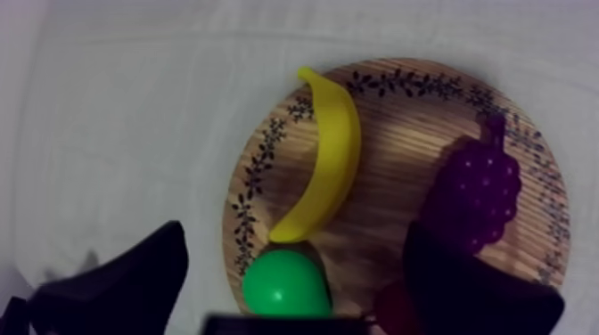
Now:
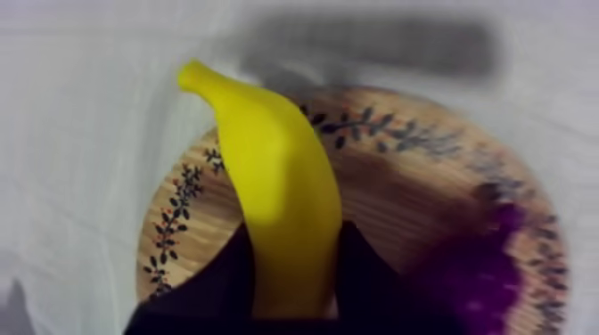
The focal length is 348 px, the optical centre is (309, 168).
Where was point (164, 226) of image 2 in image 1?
[253, 167]
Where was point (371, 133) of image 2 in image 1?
[401, 85]
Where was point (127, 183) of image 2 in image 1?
[220, 141]
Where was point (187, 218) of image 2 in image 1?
[272, 159]
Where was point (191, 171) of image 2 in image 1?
[276, 123]
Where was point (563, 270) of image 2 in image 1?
[553, 176]
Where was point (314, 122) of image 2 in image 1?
[363, 81]
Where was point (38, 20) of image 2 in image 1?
[134, 30]
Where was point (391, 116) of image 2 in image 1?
[412, 73]
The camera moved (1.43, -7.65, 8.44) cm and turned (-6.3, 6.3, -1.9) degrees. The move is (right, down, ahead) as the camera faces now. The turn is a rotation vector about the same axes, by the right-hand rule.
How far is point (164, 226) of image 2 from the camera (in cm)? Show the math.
Same point in image 1: (253, 167)
Lens distortion: too large to triangulate
Depth by eye ≈ 22.0 cm
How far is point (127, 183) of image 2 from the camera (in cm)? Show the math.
Same point in image 1: (220, 141)
Lens distortion: too large to triangulate
Depth by eye ≈ 23.4 cm
